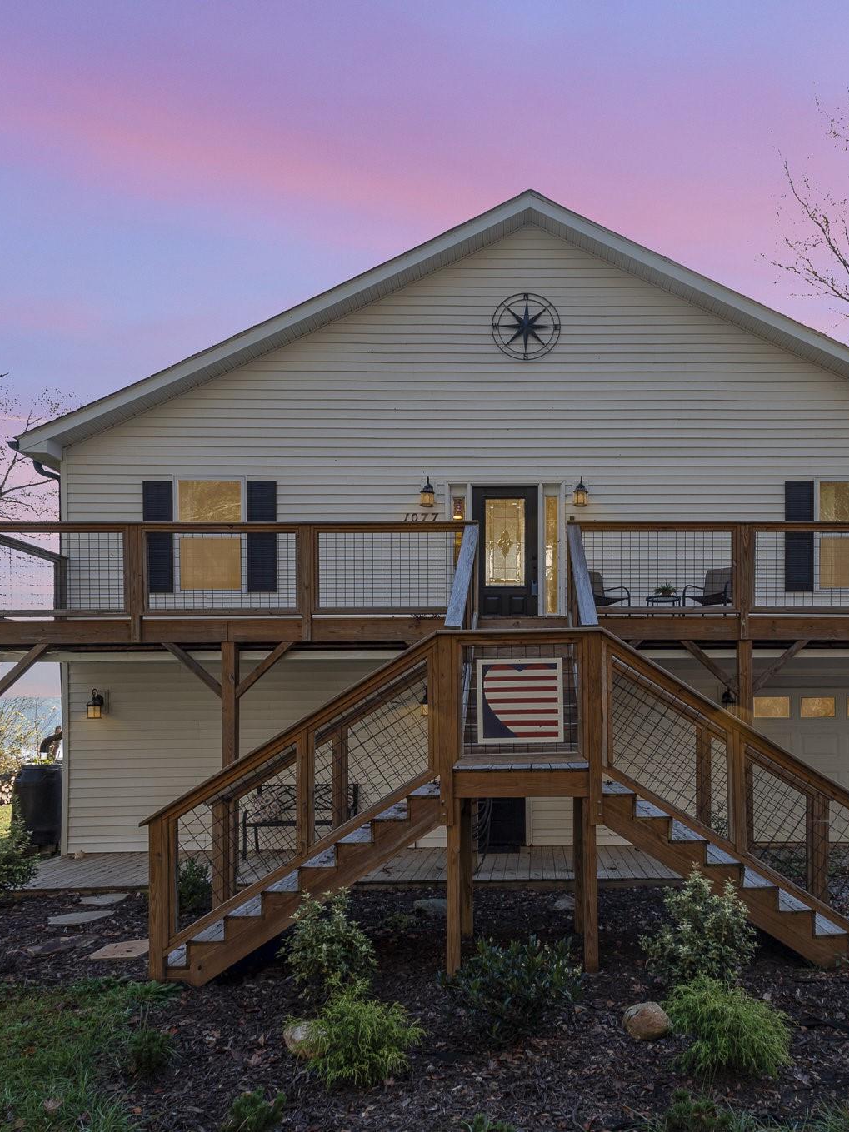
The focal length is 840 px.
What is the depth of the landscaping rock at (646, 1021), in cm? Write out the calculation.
Endpoints: (621, 1023), (672, 1023)
Real size ≈ 30.6 cm
Size in the image = 672 - 621 = 51 px
Depth = focal length × real size / size in the image = 840 × 30.6 / 51 = 504.0 cm
